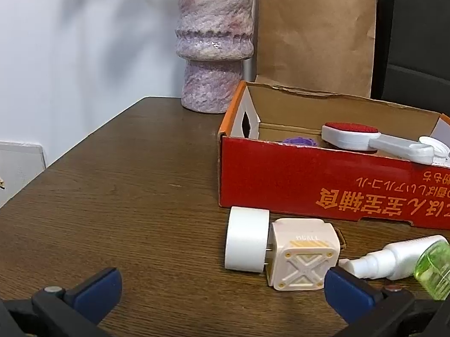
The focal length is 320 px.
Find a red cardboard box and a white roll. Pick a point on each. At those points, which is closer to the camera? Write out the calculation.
Red cardboard box: pixel (323, 181), depth ~ 26.2 cm
White roll: pixel (247, 225), depth ~ 20.1 cm
Compare the depths: 20.1 < 26.2
Closer: white roll
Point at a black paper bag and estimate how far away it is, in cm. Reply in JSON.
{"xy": [444, 29], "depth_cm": 37.6}
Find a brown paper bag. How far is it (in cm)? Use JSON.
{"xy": [316, 20], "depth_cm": 46.1}
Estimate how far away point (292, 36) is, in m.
0.488
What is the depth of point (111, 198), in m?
0.301
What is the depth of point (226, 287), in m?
0.213
